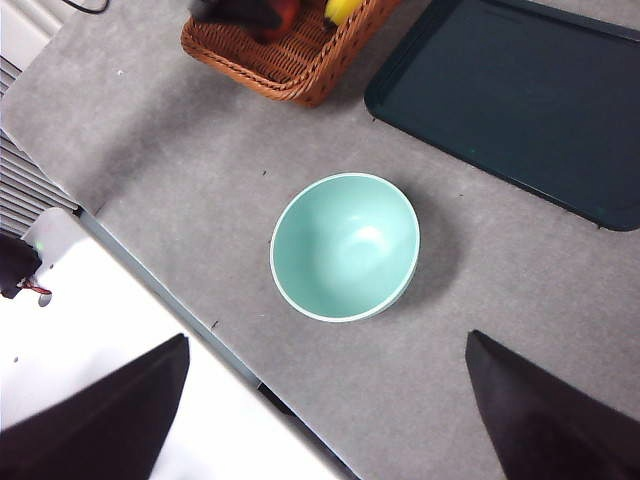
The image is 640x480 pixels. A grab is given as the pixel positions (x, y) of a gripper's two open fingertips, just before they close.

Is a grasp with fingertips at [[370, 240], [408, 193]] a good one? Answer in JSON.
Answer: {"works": true}

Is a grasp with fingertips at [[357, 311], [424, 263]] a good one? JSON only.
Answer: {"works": false, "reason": "too_narrow"}

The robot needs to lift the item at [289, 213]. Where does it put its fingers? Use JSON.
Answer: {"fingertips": [[371, 240], [417, 197]]}

